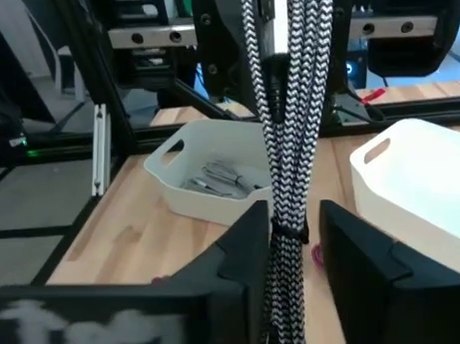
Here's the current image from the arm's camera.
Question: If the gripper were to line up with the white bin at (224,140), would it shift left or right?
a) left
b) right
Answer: a) left

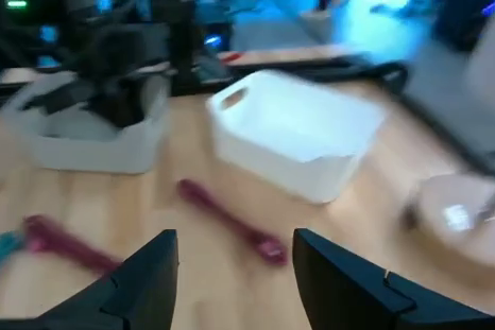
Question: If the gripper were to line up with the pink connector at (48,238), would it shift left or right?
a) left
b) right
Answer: a) left

